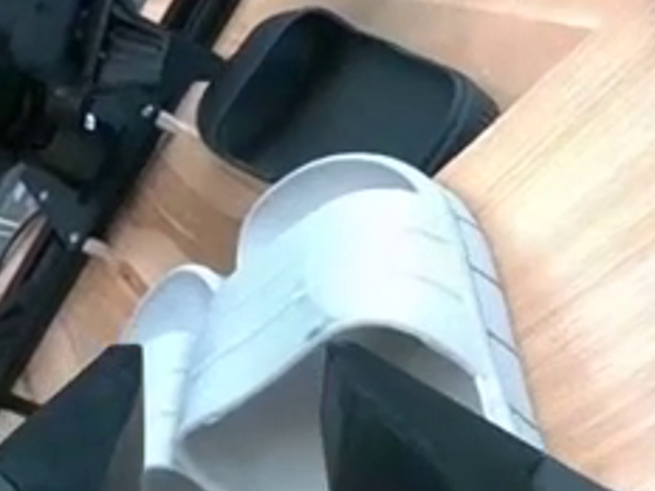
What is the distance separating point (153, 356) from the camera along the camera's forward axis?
1.132 ft

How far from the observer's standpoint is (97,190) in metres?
0.665

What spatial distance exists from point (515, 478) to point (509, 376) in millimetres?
199

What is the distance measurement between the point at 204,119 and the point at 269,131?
0.061 meters

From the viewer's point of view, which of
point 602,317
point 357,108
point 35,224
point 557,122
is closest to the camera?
point 602,317

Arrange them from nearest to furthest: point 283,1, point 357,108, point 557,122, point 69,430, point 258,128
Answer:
point 69,430 < point 557,122 < point 357,108 < point 258,128 < point 283,1

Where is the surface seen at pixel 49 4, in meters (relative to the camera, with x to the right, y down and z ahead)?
(-0.144, -0.126, 0.457)

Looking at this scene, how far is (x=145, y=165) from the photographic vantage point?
0.671 metres

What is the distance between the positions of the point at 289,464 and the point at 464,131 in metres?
0.170

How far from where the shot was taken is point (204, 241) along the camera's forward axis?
56.1 cm

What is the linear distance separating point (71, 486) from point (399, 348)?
0.208 meters

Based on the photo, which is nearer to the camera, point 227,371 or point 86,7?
point 227,371

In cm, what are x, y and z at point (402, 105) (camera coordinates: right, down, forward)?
(3.2, -6.4, 43.0)

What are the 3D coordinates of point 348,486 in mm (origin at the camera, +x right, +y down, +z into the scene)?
(2, 25, 96)

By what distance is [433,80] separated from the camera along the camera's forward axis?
0.423m

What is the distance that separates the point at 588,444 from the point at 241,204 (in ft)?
1.047

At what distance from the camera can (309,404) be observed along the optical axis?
0.909 feet

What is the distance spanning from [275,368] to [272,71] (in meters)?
0.293

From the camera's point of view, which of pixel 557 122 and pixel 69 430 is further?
pixel 557 122

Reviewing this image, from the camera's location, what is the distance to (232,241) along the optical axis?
0.538 metres

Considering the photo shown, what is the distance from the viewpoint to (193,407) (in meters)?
0.289

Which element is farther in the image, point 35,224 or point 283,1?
point 35,224

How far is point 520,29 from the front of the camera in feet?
1.413
